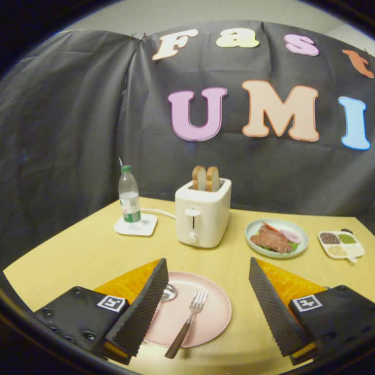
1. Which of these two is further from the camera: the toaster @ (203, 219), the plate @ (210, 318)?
Comparing how far the toaster @ (203, 219) and the plate @ (210, 318) are from the camera, the farther is the toaster.
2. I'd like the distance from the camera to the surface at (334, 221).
The z-distance from the camera to the surface at (334, 221) is 48.2 centimetres.
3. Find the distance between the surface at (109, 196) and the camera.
The z-distance from the camera to the surface at (109, 196) is 94.7 centimetres.
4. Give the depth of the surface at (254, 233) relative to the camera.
The surface at (254, 233) sits 47.2 centimetres from the camera.
